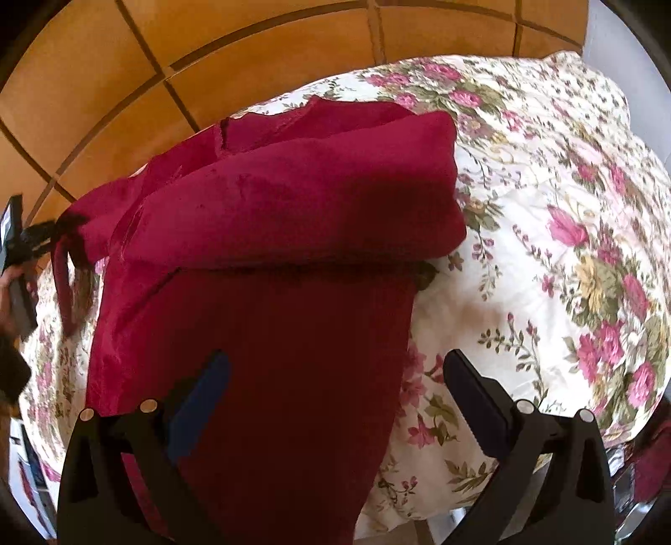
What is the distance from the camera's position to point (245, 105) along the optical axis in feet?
1.231

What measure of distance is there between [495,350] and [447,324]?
0.128 ft

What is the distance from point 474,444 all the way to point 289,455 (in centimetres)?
11.7

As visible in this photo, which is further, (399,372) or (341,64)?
(341,64)

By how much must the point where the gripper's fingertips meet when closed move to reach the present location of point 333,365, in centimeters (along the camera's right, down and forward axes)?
(-0.2, 1.3, 1.6)

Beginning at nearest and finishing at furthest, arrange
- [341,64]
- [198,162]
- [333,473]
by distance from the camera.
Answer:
[333,473], [198,162], [341,64]

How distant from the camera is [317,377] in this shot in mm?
143

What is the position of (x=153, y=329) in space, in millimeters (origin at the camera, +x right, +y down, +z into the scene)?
(-154, 42, 177)

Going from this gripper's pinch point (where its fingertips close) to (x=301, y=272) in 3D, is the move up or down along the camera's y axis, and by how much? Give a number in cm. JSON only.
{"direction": "up", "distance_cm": 4.2}

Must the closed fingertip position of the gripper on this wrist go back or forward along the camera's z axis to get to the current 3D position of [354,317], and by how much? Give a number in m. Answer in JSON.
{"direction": "forward", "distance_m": 0.025}

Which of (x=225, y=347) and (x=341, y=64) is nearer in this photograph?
(x=225, y=347)

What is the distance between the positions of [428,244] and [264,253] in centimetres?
10.7

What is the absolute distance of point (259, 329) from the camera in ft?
0.526

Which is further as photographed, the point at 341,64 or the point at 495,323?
the point at 341,64

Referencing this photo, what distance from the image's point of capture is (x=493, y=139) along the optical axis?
0.226m

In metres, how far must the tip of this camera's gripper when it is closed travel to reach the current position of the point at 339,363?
0.019

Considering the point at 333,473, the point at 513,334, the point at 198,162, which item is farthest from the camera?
the point at 198,162

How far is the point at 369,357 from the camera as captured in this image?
14.4cm

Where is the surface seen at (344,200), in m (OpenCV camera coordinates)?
(0.007, -0.054, 0.166)

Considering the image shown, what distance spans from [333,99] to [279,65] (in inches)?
6.42

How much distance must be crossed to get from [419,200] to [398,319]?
77 millimetres

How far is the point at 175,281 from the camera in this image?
0.189m

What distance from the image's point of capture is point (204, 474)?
0.413ft

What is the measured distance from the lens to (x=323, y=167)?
0.595 ft

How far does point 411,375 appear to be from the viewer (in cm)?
14.8

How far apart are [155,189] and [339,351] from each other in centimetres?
31.5

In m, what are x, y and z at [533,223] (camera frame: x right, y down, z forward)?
(0.173, -0.050, 0.172)
